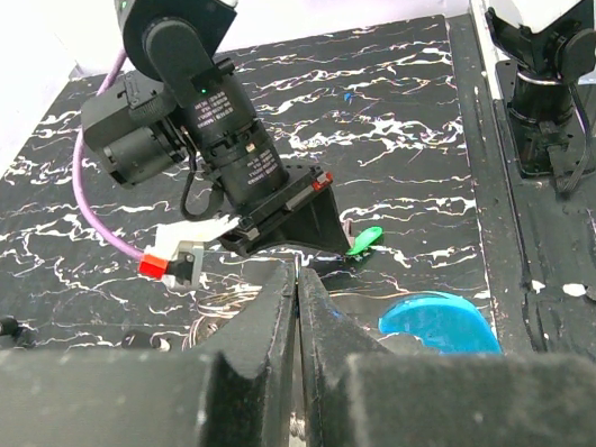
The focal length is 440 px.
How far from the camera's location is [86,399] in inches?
1.25

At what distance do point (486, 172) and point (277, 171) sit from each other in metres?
0.254

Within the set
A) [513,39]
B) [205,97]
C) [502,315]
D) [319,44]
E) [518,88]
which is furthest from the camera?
[319,44]

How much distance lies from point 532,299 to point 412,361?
0.403 m

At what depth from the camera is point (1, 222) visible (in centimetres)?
63.5

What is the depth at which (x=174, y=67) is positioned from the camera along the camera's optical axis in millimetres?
279

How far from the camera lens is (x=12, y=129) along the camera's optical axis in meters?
0.745

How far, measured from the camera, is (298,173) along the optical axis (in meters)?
0.368

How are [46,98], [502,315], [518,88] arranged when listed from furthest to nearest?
[46,98]
[518,88]
[502,315]

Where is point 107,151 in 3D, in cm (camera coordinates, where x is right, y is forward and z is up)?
(-14.1, 32.6, 5.4)

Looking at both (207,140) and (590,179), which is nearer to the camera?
(207,140)

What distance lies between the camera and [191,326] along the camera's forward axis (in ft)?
1.474

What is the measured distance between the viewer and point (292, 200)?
36.1cm

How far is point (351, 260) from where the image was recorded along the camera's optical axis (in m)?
0.449

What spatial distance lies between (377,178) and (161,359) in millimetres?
487

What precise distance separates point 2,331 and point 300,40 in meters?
0.591

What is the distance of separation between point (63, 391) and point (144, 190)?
1.969ft

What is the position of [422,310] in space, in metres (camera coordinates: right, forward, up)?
(0.046, 0.161, -0.032)

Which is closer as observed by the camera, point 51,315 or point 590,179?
point 590,179

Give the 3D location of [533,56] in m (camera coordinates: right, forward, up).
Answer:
(0.220, 0.404, 0.156)

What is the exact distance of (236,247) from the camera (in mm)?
355

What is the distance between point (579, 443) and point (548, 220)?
45.4cm

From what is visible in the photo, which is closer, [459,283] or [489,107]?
[459,283]
